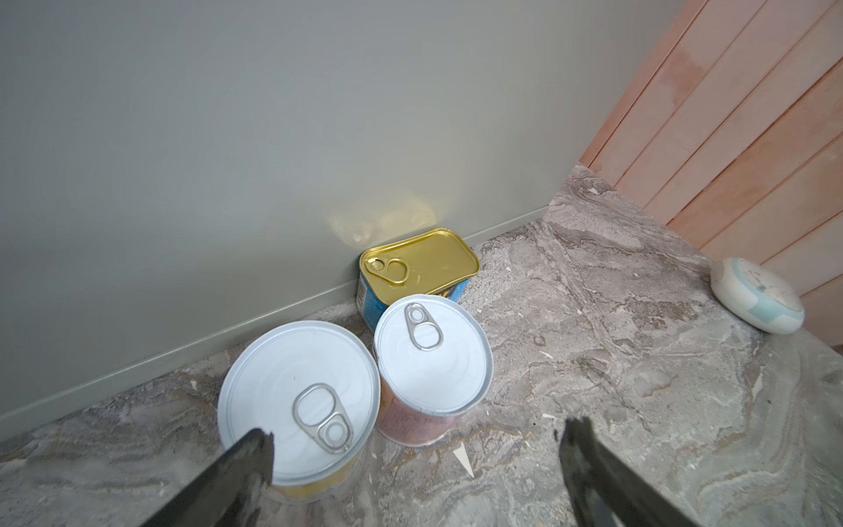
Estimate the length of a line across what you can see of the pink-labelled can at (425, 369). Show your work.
True size ≈ 7.0 cm
Endpoints: (379, 371), (492, 368)
Size in pixels = √((492 − 379)² + (371 − 368)²) = 113 px
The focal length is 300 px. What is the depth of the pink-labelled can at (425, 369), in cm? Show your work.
Distance = focal length × true size ÷ size in pixels = 300 × 7.0 ÷ 113 = 18.6 cm
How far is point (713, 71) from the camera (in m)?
0.481
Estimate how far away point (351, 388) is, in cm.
15.6
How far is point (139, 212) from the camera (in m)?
0.121
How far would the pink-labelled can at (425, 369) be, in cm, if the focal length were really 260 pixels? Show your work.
Distance = focal length × true size ÷ size in pixels = 260 × 7.0 ÷ 113 = 16.1 cm
